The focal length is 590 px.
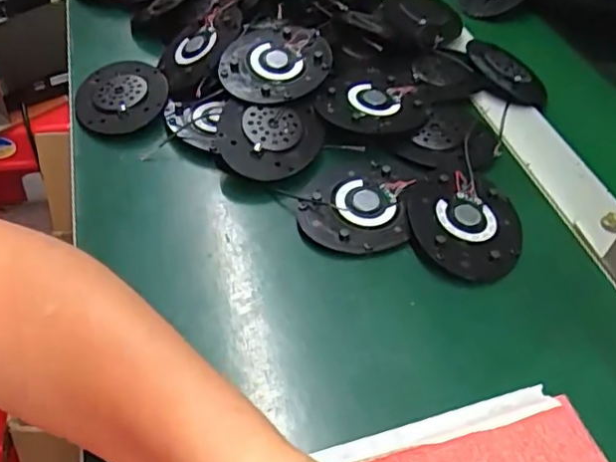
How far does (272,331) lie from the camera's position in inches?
12.44

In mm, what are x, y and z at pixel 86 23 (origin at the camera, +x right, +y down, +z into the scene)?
(-196, -184, 512)

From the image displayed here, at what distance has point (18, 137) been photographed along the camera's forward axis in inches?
32.18

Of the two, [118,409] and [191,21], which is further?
[191,21]

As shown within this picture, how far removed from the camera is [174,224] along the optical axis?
0.366 meters

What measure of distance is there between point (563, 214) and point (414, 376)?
15.9cm

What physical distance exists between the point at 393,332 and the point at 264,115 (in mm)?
167

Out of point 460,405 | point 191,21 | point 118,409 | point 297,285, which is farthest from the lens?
point 191,21

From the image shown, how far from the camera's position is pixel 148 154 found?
402 mm

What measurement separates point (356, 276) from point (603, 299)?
136mm

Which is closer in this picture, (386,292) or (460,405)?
(460,405)

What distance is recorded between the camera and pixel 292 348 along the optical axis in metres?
0.312

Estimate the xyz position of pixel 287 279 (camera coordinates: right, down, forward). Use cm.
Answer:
(-1.2, 2.8, 33.9)

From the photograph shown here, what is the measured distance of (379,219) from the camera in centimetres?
36.6

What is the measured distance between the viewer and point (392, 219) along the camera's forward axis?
366 millimetres

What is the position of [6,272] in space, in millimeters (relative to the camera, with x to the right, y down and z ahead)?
(-130, 18, 244)

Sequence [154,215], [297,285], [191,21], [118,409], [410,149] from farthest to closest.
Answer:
[191,21], [410,149], [154,215], [297,285], [118,409]

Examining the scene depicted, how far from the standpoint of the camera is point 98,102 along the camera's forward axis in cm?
42.3

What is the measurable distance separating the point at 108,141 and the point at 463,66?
0.271 meters

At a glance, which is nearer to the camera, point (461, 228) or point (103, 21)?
point (461, 228)

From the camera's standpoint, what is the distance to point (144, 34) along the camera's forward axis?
501mm

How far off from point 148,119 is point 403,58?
0.199 meters

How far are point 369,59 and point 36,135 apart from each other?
1.835 ft
